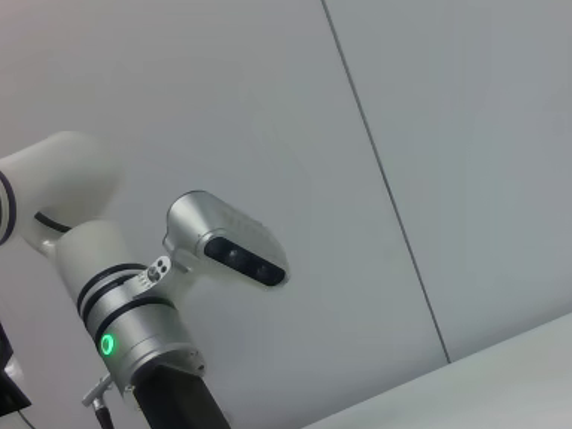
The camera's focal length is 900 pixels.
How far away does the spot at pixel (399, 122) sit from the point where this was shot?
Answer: In this image, the depth of the spot at pixel (399, 122) is roughly 911 mm.
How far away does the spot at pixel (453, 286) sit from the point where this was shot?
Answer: In this image, the depth of the spot at pixel (453, 286) is roughly 938 mm.
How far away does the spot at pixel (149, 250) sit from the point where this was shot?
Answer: In this image, the depth of the spot at pixel (149, 250) is roughly 883 mm.
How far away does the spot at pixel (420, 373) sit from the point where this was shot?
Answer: In this image, the depth of the spot at pixel (420, 373) is roughly 940 mm.
